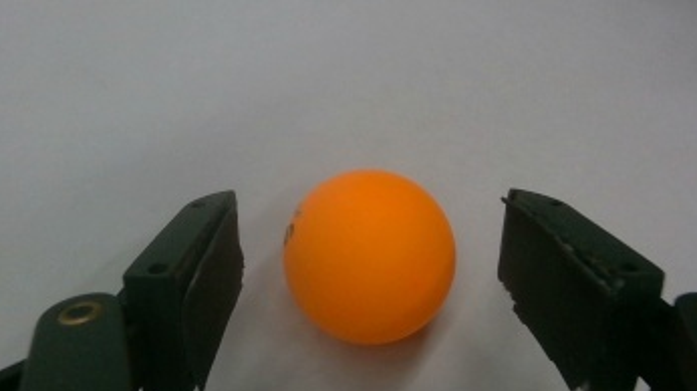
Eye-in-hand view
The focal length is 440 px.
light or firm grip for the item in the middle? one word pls Light
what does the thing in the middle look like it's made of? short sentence It looks like it's made of smooth, matte plastic.
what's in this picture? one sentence An orange ball with a bit of dark printing sits on a pale surface between two dark gripper fingers.
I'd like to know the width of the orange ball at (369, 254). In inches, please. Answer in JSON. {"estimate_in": 1.5}
